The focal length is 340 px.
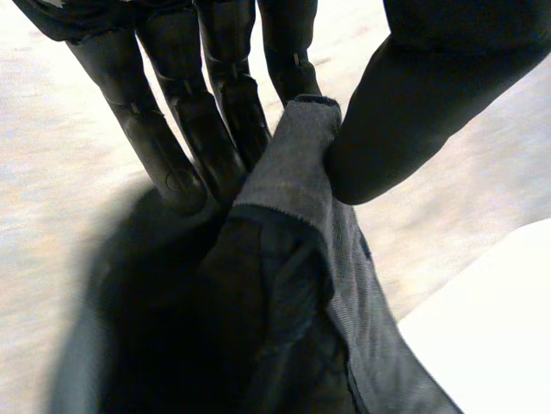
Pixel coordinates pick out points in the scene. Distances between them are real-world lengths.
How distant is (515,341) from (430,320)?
17.7 centimetres

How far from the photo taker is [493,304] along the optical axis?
57.8 centimetres

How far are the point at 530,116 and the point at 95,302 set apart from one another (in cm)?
113.4

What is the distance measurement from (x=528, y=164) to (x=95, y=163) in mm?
1024

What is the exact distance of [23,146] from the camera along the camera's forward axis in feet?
1.748

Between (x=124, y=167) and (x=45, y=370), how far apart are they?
0.329m

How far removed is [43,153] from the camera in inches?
21.26

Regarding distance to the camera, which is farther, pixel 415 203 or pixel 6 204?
pixel 415 203

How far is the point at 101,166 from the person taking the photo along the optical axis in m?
0.564

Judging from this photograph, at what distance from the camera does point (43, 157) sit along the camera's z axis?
539mm

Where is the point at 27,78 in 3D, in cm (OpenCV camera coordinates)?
(-40.8, -21.5, 55.1)

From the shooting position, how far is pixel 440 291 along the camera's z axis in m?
0.732

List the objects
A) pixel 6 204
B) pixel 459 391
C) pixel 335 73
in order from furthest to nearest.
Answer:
pixel 335 73 > pixel 6 204 > pixel 459 391

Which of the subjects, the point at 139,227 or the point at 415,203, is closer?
the point at 139,227

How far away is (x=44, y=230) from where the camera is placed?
52.3 cm

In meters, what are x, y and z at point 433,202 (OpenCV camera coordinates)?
(0.359, -0.018, 0.769)

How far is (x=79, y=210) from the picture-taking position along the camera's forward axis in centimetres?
54.3

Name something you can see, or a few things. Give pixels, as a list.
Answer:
- dark grey cloth (293, 172)
